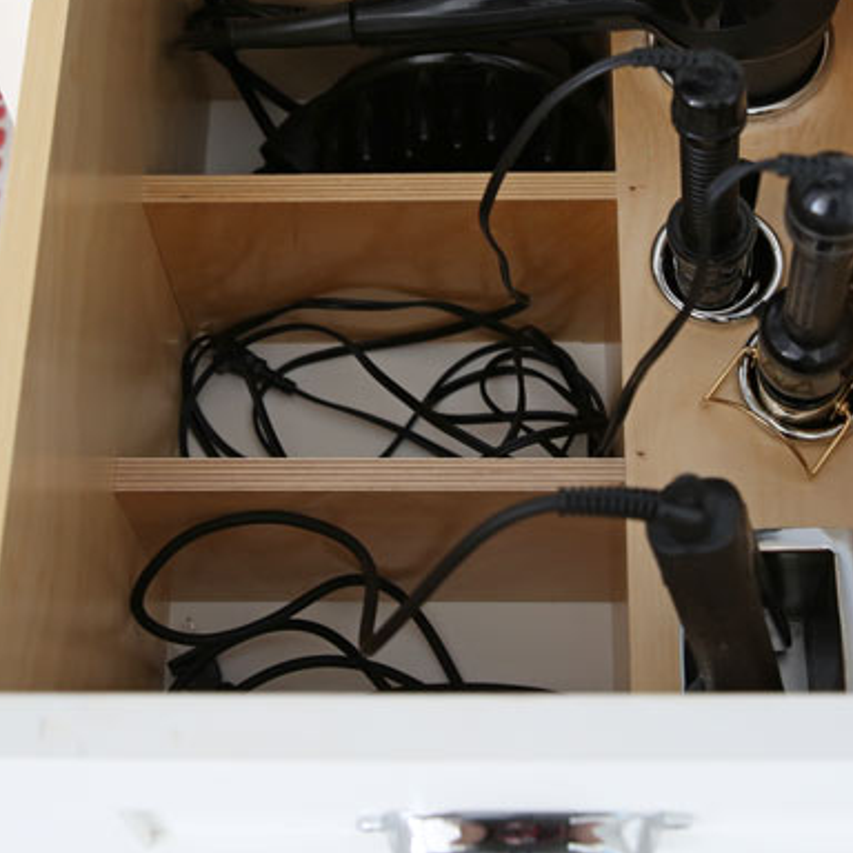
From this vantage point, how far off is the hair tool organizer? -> 1.111 metres
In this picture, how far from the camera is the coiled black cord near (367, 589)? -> 1.061 metres
